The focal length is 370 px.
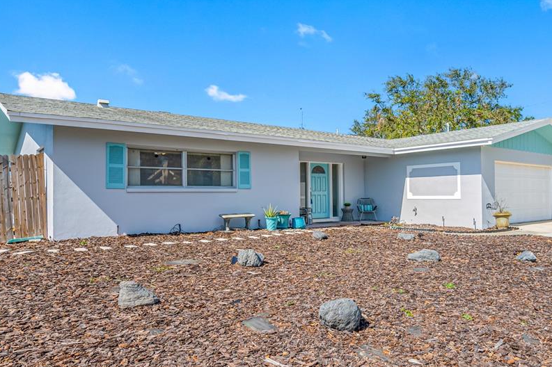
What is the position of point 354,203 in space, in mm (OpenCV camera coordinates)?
(2905, 735, 13616)

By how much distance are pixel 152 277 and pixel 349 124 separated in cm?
3273

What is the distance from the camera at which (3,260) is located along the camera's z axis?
5.59 meters

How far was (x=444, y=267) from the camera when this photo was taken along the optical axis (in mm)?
5569

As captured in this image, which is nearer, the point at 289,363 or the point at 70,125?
the point at 289,363

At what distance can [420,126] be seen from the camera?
26793mm

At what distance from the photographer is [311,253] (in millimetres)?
6641

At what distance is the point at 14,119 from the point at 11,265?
3.17 metres

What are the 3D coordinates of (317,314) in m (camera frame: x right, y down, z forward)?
(0.40, 1.27, 3.55)

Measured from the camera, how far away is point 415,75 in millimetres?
27440

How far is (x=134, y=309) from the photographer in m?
3.60

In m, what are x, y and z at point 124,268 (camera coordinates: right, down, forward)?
(-2.16, 1.22, 5.29)

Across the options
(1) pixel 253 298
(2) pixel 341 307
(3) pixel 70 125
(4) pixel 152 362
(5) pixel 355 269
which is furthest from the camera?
(3) pixel 70 125

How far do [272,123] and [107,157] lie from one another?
733 centimetres

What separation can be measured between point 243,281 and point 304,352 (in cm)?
195

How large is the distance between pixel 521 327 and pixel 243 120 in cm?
1233

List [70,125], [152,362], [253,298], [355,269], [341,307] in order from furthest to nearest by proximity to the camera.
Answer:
[70,125]
[355,269]
[253,298]
[341,307]
[152,362]

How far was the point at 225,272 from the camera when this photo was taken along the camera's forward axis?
5.13 metres

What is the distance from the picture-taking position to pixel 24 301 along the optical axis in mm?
3783

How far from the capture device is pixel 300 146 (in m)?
10.8

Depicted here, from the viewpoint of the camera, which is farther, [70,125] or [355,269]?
[70,125]

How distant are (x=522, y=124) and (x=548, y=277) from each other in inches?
322

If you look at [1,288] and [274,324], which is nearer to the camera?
[274,324]
